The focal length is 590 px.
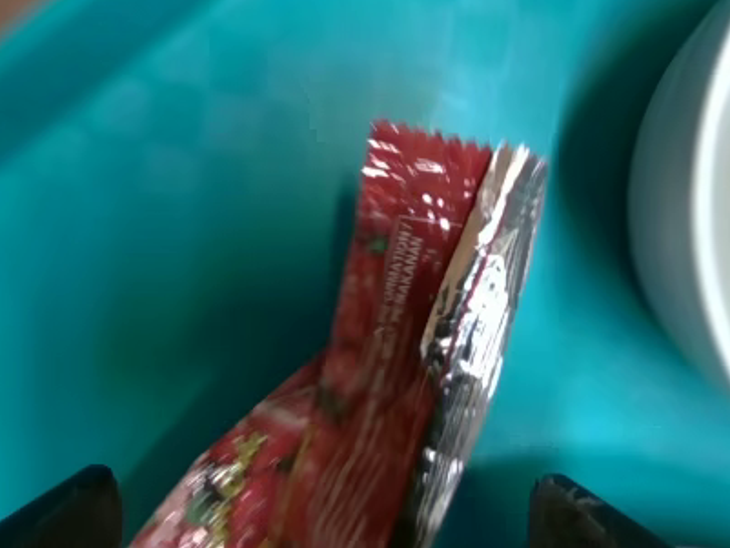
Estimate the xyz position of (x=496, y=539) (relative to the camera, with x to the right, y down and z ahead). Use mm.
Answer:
(31, 63, 140)

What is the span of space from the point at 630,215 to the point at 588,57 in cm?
3.5

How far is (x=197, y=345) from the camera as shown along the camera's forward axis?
0.443 ft

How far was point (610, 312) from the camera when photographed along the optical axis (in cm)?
13.6

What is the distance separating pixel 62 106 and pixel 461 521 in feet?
0.433

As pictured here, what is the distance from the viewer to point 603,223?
0.441ft

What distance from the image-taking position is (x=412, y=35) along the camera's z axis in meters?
0.130

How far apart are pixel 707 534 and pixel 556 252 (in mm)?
75

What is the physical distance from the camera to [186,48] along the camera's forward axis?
0.423ft

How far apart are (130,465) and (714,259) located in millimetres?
142

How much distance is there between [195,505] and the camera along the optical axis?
12.4cm

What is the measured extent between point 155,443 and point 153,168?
0.064 metres

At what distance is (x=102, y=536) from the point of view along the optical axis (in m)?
0.084

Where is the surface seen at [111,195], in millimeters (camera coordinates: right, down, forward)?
(-58, -18, 131)

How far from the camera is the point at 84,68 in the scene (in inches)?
4.96

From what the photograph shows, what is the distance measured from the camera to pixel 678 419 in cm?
13.8

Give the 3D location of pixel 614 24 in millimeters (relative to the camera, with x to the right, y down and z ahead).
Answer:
(53, -53, 130)

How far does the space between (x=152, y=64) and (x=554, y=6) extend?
0.289ft
